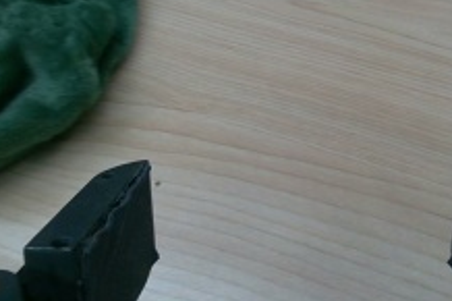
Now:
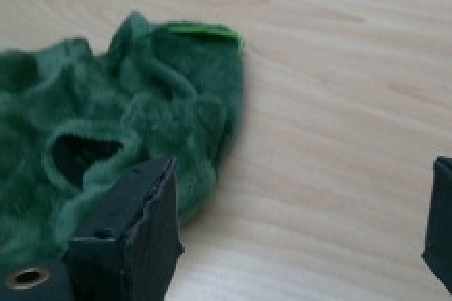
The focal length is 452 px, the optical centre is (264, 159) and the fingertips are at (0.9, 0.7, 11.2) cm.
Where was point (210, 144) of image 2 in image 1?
[93, 43]
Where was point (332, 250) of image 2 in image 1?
[228, 152]
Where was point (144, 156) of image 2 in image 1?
[16, 56]
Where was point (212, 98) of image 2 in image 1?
[98, 3]
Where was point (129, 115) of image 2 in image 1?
[4, 20]
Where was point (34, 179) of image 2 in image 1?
out of view
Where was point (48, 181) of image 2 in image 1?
out of view
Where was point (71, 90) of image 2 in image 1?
out of view
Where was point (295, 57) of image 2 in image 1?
out of view
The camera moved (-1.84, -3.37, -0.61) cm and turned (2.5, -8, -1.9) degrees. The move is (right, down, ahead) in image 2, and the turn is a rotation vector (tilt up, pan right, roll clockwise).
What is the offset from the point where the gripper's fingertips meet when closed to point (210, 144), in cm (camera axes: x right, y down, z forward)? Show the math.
Same point in image 1: (93, 43)
Lens distortion: small
With the camera's turn undone = (93, 43) rotated by (-2.5, 8, 1.9) degrees = (167, 64)
Parallax in y = 64 − 144 = -80 px
Pixels from centre = 64 − 159 = -95 px
Depth = (focal length × move down − pixels from centre × move ahead) / parallax = (452 × (-3.37) − (-95) × (-0.61)) / (-80) = (-1523.24 − 57.95) / (-80) = -1581.19 / (-80) = 19.8 cm
Right of the camera = (x − centre x) × depth / focal length = (210 − 264) × 19.8 / 452 = -2.4 cm
Down from the camera = (y − centre y) × depth / focal length = (144 − 159) × 19.8 / 452 = -0.7 cm
Offset = (right, down, depth) − fingertips = (-2.4, -0.7, 19.8) − (0.9, 0.7, 11.2) = (-3.3, -1.4, 8.6) cm
If I closed now, would that point be between the fingertips? no
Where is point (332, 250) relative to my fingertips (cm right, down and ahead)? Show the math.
Same point in image 1: (228, 152)
Lens distortion: small
With the camera's turn undone = (228, 152) rotated by (-2.5, 8, 1.9) degrees = (291, 172)
Parallax in y = 172 − 250 = -78 px
Pixels from centre = 172 − 159 = 13 px
Depth = (focal length × move down − pixels from centre × move ahead) / parallax = (452 × (-3.37) − 13 × (-0.61)) / (-78) = (-1523.24 − (-7.93)) / (-78) = -1515.31 / (-78) = 19.4 cm
Right of the camera = (x − centre x) × depth / focal length = (332 − 264) × 19.4 / 452 = 2.9 cm
Down from the camera = (y − centre y) × depth / focal length = (250 − 159) × 19.4 / 452 = 3.9 cm
Offset = (right, down, depth) − fingertips = (2.9, 3.9, 19.4) − (0.9, 0.7, 11.2) = (2.0, 3.2, 8.2) cm
If I closed now, would that point be between the fingertips? no
